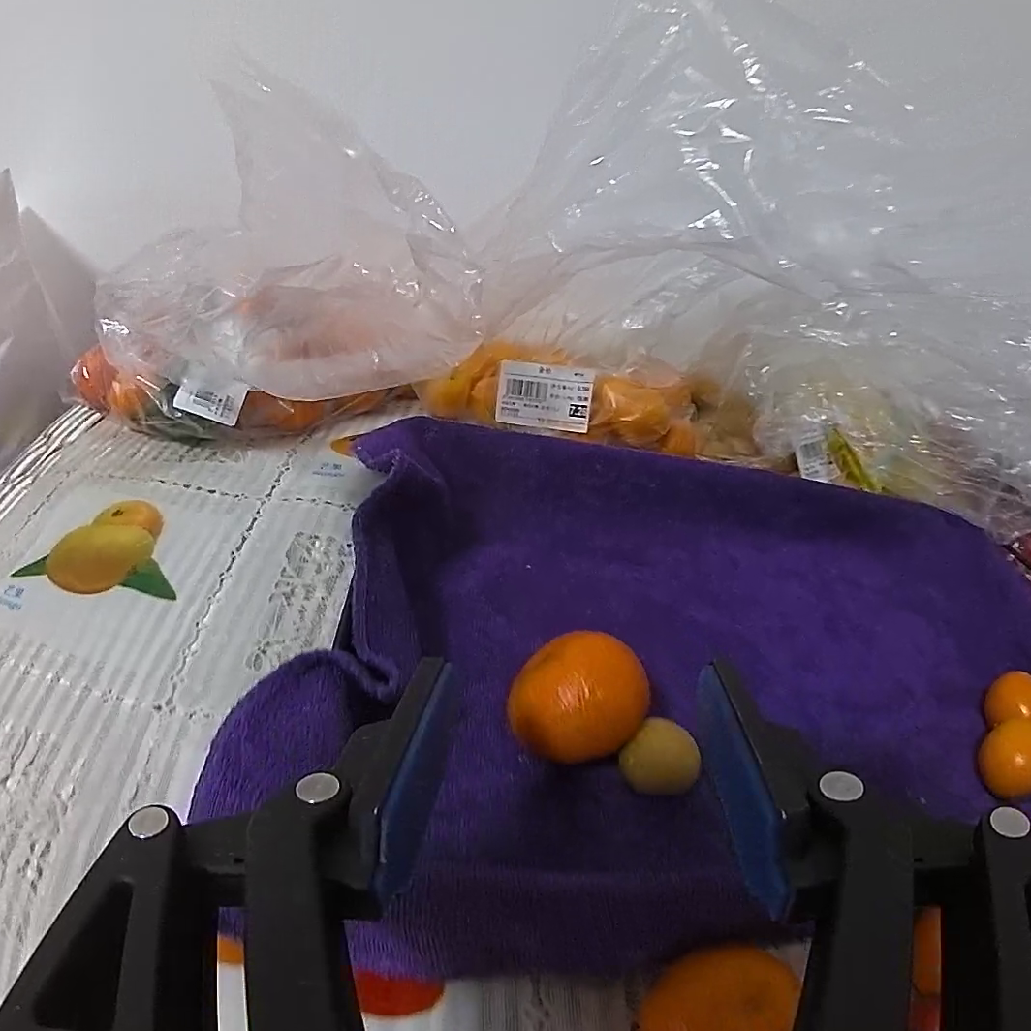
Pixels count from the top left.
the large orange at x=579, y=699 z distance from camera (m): 0.16
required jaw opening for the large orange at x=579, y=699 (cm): 4
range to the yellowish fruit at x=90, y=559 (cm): 19
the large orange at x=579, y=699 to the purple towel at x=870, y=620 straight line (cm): 18
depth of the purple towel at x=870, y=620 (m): 0.27
